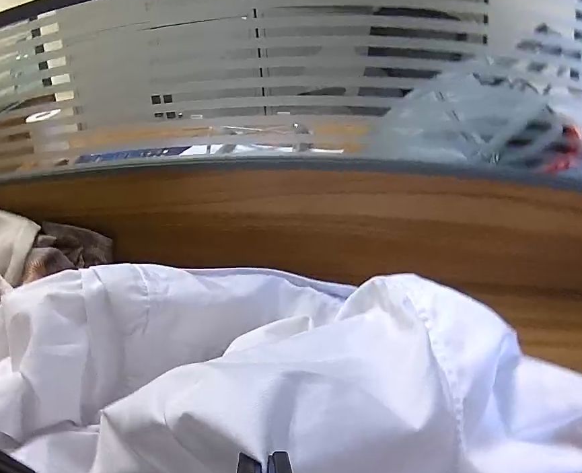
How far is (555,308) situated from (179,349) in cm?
41.5

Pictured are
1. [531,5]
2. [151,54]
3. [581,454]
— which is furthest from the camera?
[151,54]

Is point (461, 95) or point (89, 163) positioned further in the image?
point (89, 163)

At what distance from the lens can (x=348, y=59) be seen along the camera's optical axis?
0.475 m

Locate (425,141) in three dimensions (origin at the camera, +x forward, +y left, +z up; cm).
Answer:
(50.8, -14.0, 10.3)

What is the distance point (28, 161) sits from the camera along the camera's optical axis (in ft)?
1.901

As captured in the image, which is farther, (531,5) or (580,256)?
(580,256)

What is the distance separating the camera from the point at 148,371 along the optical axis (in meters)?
0.396

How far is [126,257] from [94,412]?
275mm

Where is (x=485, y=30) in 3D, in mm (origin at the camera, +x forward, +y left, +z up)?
(434, -187, 207)

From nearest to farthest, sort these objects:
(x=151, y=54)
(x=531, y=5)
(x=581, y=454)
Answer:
(x=581, y=454)
(x=531, y=5)
(x=151, y=54)

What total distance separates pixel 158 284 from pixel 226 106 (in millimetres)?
211

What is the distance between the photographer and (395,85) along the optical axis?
0.481 metres

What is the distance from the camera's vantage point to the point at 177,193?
565 mm

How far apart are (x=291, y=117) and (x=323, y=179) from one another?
0.074 m

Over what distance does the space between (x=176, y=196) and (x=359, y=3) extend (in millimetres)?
293

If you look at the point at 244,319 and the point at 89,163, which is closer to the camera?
the point at 244,319

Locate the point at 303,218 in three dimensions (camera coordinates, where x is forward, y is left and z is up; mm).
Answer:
(561, -14, 21)

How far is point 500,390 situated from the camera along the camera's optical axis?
1.057ft

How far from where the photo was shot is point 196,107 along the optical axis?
521 mm

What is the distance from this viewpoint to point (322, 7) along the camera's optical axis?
0.448 m

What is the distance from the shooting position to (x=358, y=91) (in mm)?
491

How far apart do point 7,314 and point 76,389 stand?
0.091m
